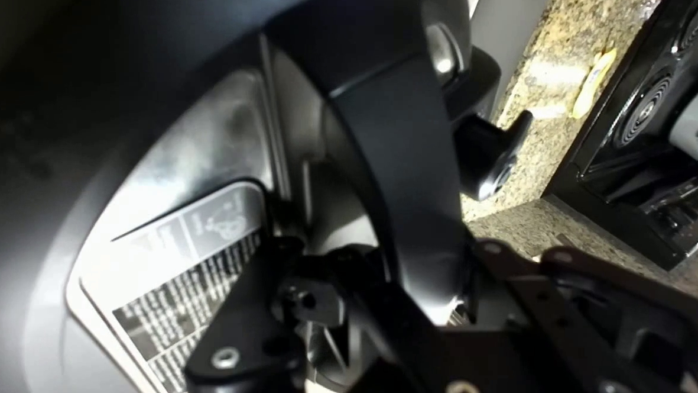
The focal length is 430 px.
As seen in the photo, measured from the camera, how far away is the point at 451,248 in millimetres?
128

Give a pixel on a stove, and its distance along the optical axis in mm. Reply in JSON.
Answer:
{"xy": [645, 119], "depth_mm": 1123}

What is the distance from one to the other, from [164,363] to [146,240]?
0.049 m

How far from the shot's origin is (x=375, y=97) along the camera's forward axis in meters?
0.111

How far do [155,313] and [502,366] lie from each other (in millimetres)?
105

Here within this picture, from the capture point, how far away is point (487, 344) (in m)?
0.091

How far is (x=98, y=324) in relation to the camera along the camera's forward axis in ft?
0.416

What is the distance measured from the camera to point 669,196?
1.128 m

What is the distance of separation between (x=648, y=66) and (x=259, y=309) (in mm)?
1142

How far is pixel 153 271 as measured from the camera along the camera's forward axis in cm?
13.1

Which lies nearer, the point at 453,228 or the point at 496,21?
the point at 453,228

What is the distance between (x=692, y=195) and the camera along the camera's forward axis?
1.161 meters

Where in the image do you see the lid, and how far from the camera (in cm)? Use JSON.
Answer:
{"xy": [403, 149], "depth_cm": 11.6}

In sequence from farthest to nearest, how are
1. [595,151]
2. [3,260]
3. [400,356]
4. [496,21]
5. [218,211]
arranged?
[595,151] > [496,21] > [218,211] > [3,260] > [400,356]

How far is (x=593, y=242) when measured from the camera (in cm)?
103.3

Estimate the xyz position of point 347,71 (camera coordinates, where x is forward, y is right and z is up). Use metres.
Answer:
(0.109, 0.000, 0.032)

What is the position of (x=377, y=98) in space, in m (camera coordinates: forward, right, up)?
(0.111, 0.007, 0.025)

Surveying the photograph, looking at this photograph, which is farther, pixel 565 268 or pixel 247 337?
pixel 565 268

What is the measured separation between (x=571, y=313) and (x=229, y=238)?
0.327 ft
